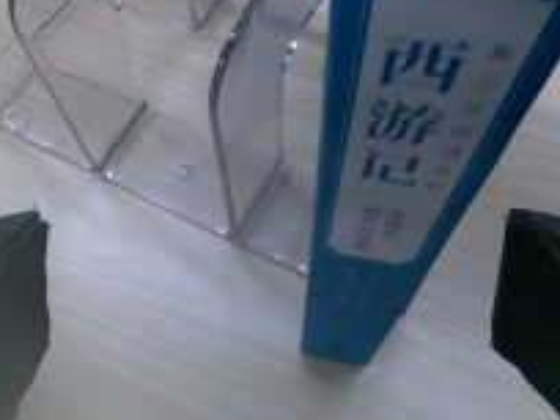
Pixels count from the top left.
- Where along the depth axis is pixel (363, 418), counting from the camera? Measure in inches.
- I'd say 9.6 inches.
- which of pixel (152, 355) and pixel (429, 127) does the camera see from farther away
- Looks like pixel (152, 355).
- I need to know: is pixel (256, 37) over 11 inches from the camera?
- no
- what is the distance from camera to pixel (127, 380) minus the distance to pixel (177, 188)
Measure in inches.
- Looks like -1.5 inches.
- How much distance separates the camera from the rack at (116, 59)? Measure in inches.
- 10.3 inches or so.
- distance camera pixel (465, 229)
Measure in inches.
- Roughly 11.0 inches.
